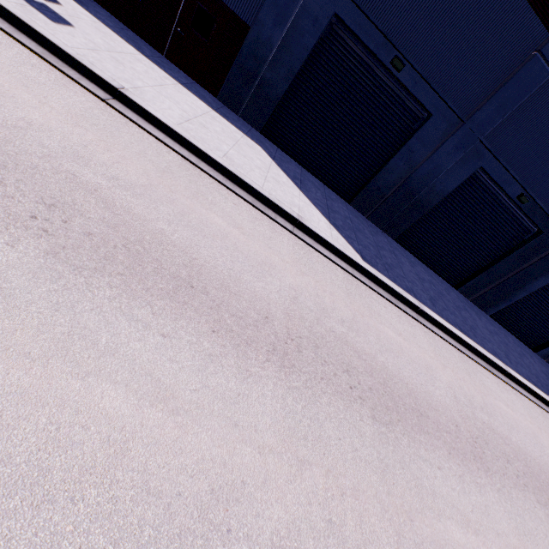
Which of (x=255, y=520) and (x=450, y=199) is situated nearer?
(x=255, y=520)

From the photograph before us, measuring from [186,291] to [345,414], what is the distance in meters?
2.97

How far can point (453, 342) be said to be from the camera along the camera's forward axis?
923 centimetres

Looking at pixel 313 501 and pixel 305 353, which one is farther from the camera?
pixel 305 353

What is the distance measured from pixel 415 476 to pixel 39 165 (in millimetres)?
6993

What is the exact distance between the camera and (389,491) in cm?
368

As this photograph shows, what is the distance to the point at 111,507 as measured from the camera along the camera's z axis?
2.04m

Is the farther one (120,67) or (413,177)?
(413,177)

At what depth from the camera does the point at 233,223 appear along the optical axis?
5.77 meters

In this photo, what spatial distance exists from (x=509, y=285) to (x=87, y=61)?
1896 centimetres

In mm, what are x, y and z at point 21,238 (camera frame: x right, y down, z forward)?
(-2696, -388, 2920)

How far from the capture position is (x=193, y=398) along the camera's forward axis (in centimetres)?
292

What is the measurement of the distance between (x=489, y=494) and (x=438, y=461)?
1.36 meters

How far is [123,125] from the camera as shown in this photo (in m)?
5.66

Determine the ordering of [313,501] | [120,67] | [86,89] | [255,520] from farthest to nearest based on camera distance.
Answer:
[120,67]
[86,89]
[313,501]
[255,520]

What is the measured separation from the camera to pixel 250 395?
3.36 metres

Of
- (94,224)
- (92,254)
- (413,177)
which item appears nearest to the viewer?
(92,254)

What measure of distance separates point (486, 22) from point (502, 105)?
2.65m

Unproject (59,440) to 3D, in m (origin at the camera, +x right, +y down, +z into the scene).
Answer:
(-1.65, 1.27, 2.10)

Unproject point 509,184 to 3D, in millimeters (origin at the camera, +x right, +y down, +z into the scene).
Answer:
(9889, -3778, 11570)

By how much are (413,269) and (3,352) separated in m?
12.5

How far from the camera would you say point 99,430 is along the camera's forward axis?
2283 mm

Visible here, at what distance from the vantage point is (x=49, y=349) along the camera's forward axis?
2436mm
